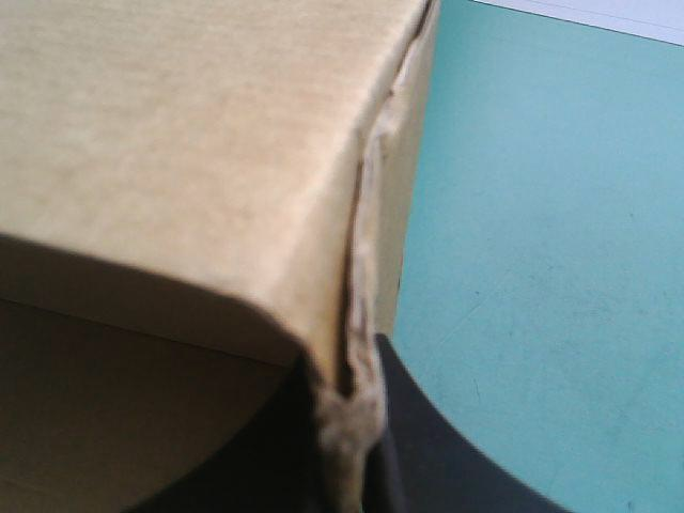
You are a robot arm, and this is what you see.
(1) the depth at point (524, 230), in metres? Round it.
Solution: 0.32 m
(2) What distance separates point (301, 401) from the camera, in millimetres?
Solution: 88 mm
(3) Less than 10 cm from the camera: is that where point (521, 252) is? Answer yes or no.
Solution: no
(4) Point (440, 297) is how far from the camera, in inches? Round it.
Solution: 11 in
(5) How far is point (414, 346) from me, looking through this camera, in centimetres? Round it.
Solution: 27 cm
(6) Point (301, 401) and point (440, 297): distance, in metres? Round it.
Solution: 0.21 m
